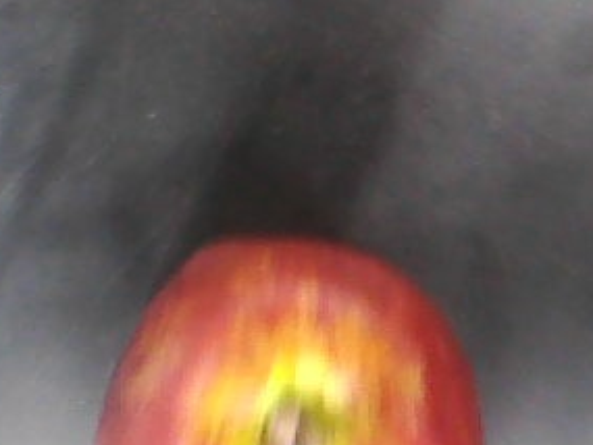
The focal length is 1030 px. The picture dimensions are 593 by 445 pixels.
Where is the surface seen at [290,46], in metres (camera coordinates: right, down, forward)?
(-0.001, -0.041, 0.237)

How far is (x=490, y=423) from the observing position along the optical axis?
0.735 ft

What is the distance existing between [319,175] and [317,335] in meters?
0.07

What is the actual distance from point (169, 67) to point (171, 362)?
0.09 metres

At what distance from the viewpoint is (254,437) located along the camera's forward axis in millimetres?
159

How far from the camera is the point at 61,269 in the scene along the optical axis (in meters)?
0.23

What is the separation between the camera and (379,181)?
9.15 inches

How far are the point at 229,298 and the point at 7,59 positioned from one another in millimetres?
98

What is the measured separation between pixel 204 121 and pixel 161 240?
0.03 metres

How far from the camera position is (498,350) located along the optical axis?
22.6 cm

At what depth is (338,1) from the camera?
0.785 feet

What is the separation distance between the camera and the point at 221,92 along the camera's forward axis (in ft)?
0.77

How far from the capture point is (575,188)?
0.23 meters

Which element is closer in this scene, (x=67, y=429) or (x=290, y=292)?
(x=290, y=292)

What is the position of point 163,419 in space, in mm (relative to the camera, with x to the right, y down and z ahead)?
(-21, 31, 165)

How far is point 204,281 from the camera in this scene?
0.18m

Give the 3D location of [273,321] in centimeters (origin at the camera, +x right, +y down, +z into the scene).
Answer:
(-0.4, 1.6, 16.9)

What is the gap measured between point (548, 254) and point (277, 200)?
6.1 cm

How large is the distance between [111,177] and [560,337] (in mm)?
106
